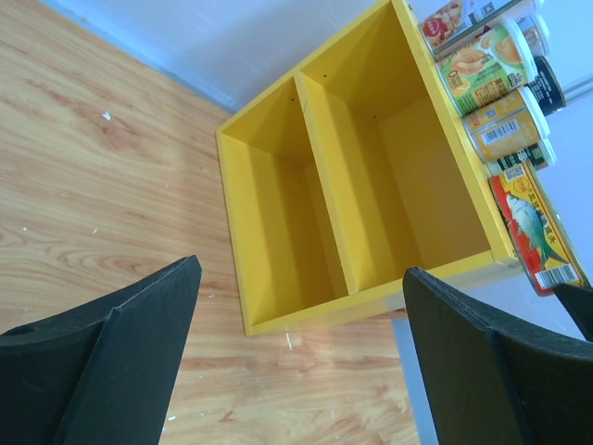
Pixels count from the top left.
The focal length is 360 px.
Operator: Distance of the surface at column 47, row 413 from the lens?
Robot: That's 6.3 centimeters.
Operator: Depth-wise, the surface at column 275, row 165 or the surface at column 68, row 321: which comes first?
Robot: The surface at column 68, row 321 is closer to the camera.
Operator: For my depth test, please say which of the surface at column 30, row 305 and the surface at column 223, row 127 is the farther object.
Robot: It would be the surface at column 223, row 127.
